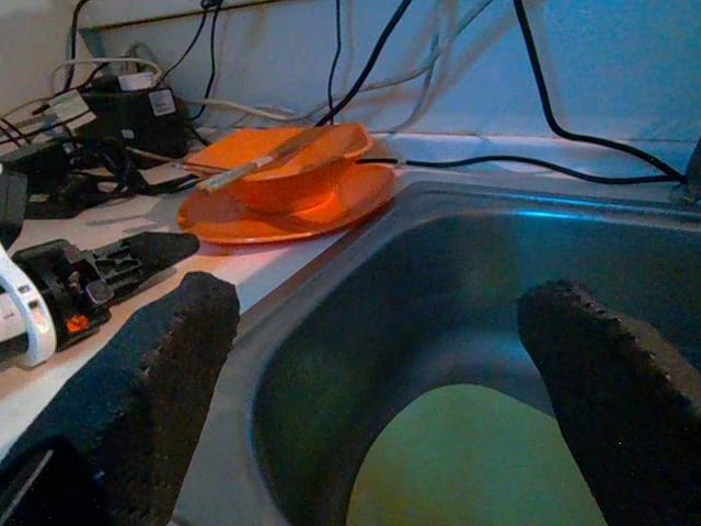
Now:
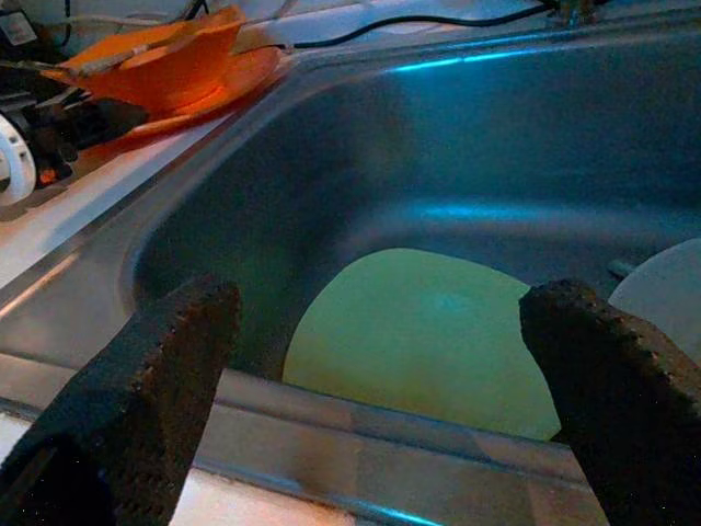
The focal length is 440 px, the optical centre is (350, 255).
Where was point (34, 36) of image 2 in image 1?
[173, 109]
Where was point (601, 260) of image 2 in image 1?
out of view
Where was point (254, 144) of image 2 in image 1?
[365, 268]
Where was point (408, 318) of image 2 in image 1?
[484, 471]
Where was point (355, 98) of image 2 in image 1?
[463, 231]
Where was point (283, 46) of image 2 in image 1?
[395, 161]
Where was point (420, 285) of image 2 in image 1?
[499, 434]
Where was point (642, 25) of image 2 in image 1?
out of view
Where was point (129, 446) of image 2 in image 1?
on the gripper
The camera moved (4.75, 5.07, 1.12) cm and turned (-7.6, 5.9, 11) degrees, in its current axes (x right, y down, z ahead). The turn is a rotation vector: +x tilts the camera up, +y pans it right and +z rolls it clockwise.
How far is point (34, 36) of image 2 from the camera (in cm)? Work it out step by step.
In image 1: (173, 109)
Lens distortion: small
Corrected for the turn = (173, 109) rotated by (7.6, -5.9, -11) degrees = (73, 77)
Disparity in y = 77 - 36 = 41 px
Pixels from centre = 77 - 255 = -178 px
Depth = (focal length * move down - pixels from centre * move ahead) / disparity = (440 * 5.07 - (-178) * 1.12) / 41 = (2230.8 - (-199.36)) / 41 = 2430.16 / 41 = 59.3 cm
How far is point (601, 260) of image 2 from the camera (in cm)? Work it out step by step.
In image 1: out of view, so can't triangulate
Estimated depth ≈ 37.2 cm
